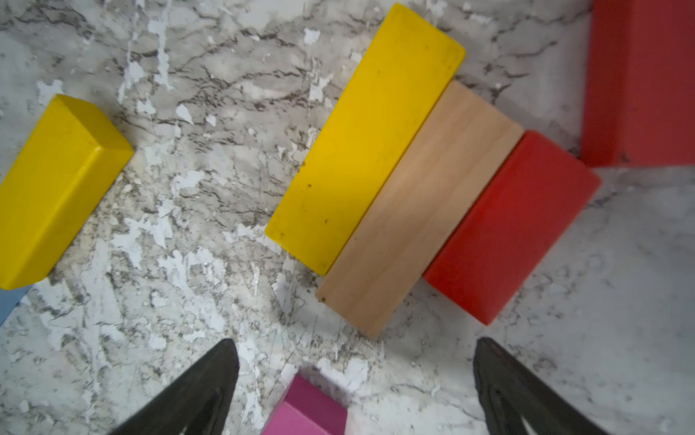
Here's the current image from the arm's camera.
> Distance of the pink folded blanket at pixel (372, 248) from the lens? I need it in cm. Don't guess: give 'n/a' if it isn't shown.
n/a
> How much distance separates the camera from the spare bars at pixel (417, 211)? I need it in cm. Don't guess: give 'n/a' if it isn't shown.
8.9
> What is the direct line distance between the spot at pixel (348, 20) and the spot at pixel (178, 52)? I need it in cm.
7.6
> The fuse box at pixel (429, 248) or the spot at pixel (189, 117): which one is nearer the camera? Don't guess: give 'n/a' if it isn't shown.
n/a
> At which pixel can you see the magenta cube, and how far away, in cm? Don't guess: give 'n/a' if it isn't shown.
(306, 408), 10.5 centimetres
